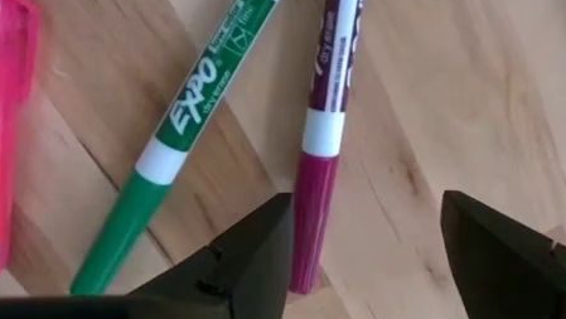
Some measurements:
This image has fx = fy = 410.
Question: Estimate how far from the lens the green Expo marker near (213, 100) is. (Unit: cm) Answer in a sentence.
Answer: The green Expo marker near (213, 100) sits 11.4 cm from the camera.

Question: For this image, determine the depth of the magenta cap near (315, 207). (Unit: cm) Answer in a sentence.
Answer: Looking through the camera, the magenta cap near (315, 207) is about 12.4 cm away.

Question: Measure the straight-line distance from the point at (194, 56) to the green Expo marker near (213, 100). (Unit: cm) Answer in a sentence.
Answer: The distance of the point at (194, 56) from the green Expo marker near (213, 100) is about 1.5 cm.

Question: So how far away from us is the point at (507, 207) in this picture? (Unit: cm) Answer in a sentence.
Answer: In this image, the depth of the point at (507, 207) is roughly 13.3 cm.

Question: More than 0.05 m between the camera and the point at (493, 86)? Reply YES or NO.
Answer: YES.

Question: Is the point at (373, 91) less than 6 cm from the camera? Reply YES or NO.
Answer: NO.

